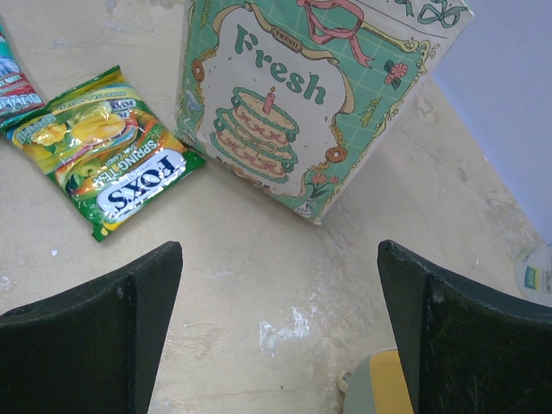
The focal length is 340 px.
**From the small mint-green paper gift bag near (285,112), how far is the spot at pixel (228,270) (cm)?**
17.9 cm

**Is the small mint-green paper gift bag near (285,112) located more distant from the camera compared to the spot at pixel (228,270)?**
nope

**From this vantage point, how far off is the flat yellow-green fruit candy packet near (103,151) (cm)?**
34.6 cm

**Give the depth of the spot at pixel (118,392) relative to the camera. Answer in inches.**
3.6 in

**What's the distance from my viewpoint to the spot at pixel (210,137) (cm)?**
35.2 cm

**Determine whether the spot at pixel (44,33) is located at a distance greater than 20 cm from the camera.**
yep

